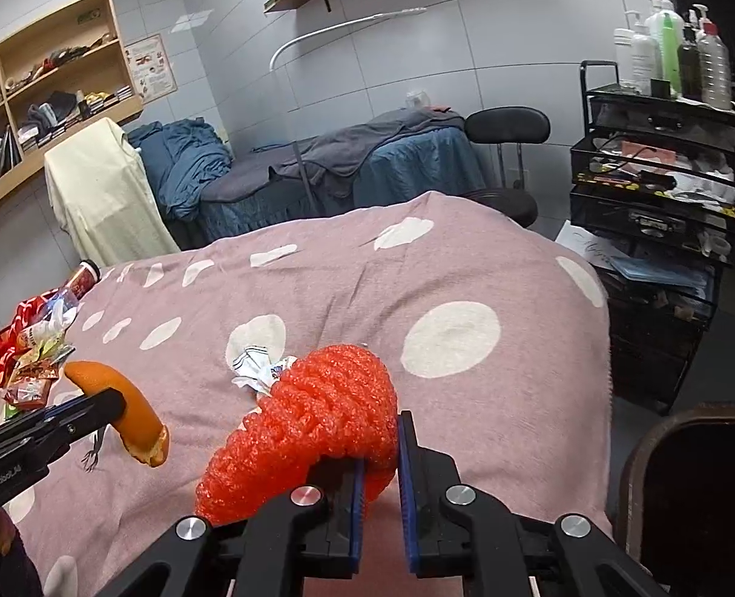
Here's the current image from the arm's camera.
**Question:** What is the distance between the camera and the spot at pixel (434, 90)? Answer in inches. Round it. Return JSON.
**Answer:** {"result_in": 53}

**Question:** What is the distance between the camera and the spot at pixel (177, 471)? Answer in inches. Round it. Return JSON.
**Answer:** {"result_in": 9}

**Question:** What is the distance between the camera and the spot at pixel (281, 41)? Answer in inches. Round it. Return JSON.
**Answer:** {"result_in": 69}

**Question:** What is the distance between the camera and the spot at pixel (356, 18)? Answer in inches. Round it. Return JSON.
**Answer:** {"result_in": 53}

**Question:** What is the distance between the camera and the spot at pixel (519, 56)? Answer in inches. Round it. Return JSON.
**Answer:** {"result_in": 40}

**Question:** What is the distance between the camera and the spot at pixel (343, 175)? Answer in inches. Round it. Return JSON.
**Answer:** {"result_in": 38}

